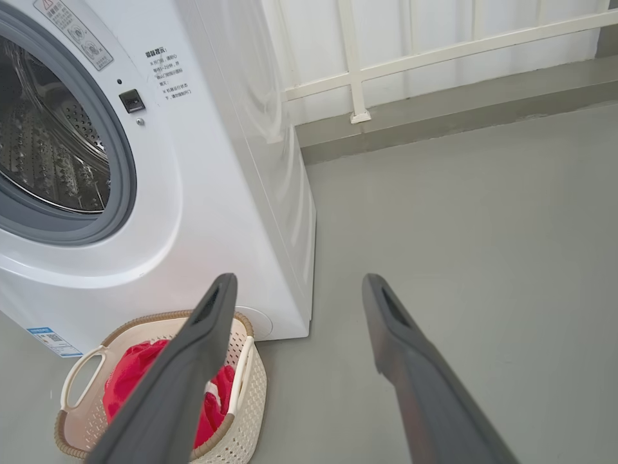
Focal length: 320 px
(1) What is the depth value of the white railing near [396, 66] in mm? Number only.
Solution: 1199
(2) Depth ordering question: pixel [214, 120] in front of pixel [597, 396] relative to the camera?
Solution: Yes
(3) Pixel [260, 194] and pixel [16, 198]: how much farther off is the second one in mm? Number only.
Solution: 77
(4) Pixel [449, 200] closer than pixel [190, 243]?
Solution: No
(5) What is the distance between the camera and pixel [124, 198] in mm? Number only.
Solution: 428
